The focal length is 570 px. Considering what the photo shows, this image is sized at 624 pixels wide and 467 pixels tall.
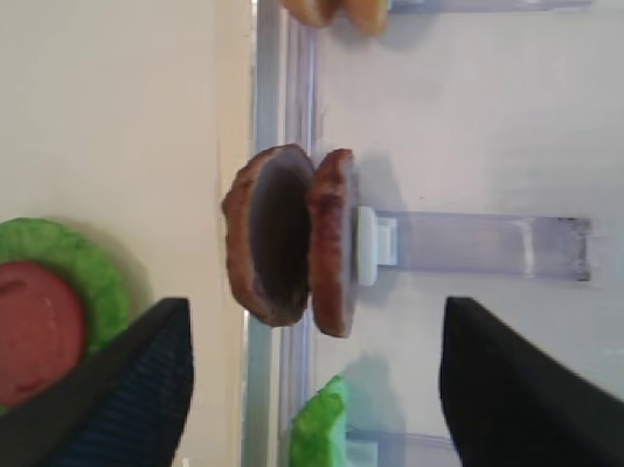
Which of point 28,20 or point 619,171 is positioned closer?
point 619,171

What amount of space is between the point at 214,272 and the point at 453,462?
174 mm

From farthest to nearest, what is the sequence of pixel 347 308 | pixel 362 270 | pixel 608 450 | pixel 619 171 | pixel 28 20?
pixel 28 20
pixel 619 171
pixel 362 270
pixel 347 308
pixel 608 450

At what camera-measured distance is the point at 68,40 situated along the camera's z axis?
0.352 metres

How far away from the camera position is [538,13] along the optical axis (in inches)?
12.29

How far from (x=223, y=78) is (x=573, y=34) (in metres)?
0.198

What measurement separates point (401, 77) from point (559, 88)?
0.282ft

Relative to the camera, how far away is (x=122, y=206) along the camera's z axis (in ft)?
1.147

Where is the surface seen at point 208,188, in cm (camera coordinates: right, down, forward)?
(-6.2, -2.7, 34.1)

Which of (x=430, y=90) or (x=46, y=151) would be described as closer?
(x=430, y=90)

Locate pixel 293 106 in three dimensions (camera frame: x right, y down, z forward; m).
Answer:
(-0.011, -0.075, 0.335)

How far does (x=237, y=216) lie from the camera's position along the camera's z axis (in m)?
0.240

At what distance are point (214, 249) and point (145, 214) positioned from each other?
4.8cm

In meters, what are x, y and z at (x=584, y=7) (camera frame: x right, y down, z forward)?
(0.149, -0.123, 0.309)

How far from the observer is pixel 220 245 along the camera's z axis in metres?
0.341

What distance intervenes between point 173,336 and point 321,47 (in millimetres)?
261

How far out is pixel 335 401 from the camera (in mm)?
270

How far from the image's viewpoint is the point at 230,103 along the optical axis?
339mm

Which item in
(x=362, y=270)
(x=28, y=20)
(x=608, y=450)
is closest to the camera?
(x=608, y=450)

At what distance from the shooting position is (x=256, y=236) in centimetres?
24.6

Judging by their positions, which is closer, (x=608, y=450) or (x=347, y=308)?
(x=608, y=450)

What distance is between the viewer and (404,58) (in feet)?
1.064

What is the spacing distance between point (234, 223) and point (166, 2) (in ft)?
0.581
